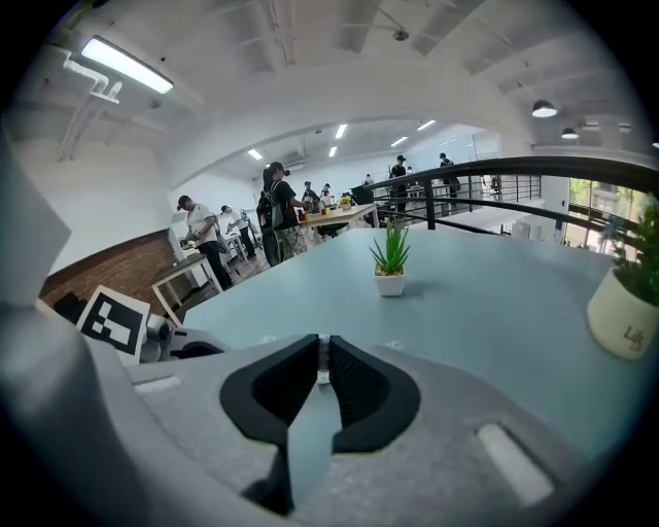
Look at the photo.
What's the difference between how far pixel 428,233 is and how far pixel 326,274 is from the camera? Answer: roughly 71 mm
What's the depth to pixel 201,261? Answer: roughly 1678 mm
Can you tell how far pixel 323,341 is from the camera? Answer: roughly 103 mm
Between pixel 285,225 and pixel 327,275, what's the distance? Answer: roughly 1344 mm
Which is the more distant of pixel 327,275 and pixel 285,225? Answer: pixel 285,225
